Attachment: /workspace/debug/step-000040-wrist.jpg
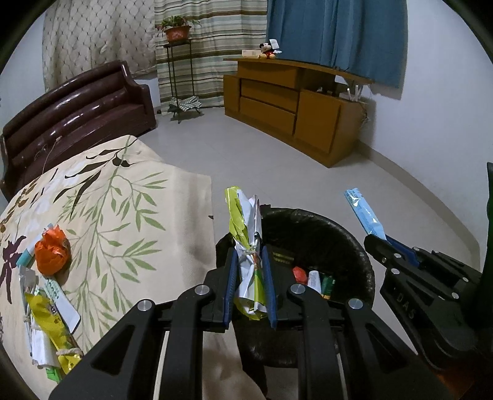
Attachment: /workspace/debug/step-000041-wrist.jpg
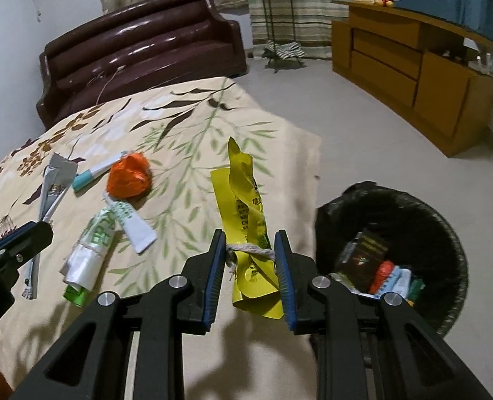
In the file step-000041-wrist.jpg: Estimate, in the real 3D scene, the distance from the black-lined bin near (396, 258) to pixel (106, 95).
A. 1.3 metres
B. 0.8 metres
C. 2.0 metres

C

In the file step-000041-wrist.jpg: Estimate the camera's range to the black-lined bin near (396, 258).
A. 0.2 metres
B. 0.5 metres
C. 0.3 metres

C

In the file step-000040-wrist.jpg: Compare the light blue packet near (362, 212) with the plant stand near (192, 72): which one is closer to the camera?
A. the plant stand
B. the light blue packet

B

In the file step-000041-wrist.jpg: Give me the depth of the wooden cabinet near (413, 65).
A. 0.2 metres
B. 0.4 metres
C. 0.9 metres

C

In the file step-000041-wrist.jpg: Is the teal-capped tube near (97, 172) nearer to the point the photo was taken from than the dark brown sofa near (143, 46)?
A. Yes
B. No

A

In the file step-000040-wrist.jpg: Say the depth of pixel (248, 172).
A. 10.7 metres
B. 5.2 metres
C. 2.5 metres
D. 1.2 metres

D

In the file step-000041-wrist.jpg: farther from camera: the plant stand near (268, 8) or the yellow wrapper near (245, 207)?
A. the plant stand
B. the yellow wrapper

A

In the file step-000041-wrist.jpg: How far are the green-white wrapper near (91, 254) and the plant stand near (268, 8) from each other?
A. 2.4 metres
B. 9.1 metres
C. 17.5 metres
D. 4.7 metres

A

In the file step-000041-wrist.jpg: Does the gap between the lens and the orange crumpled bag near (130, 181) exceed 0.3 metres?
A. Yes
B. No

B

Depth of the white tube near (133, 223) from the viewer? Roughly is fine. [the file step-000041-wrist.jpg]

0.2 metres

